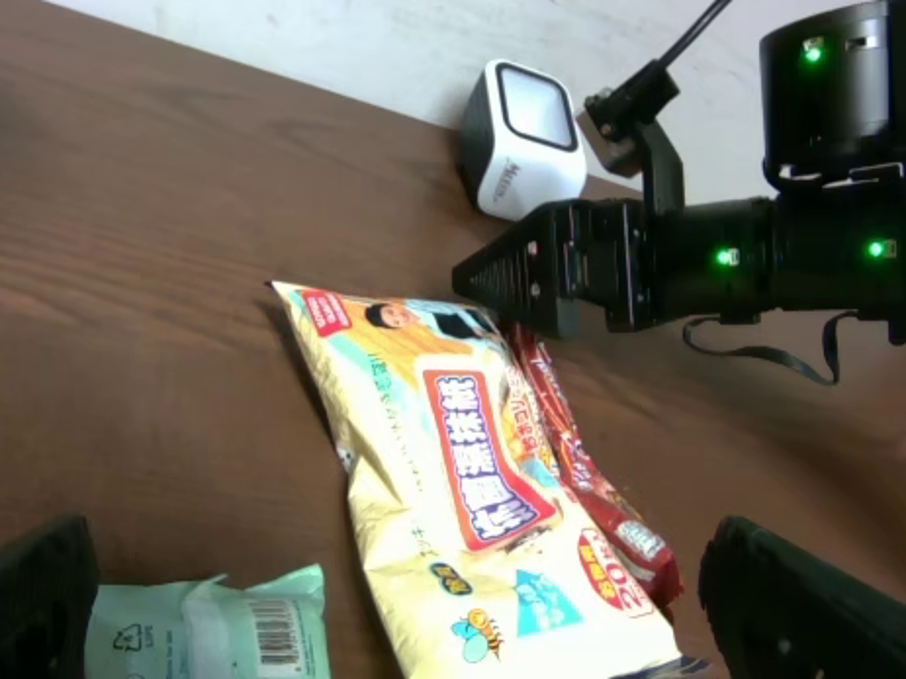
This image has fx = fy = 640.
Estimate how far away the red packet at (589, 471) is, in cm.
29.8
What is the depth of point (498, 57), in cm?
56.8
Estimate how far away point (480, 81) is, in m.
0.520
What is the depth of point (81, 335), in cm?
28.2
